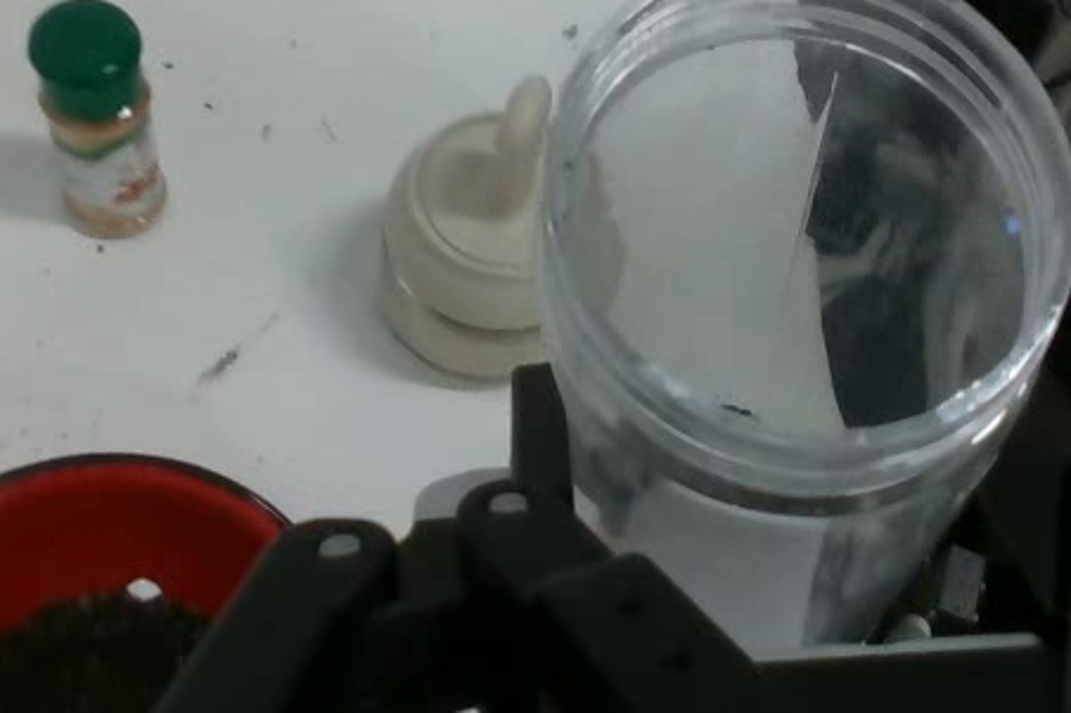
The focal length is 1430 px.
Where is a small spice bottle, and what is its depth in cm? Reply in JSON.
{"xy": [86, 43], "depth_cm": 47.3}
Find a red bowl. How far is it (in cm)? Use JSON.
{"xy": [81, 524], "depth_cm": 45.2}
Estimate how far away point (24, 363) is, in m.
0.519
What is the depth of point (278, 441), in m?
0.519
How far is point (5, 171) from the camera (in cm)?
55.8
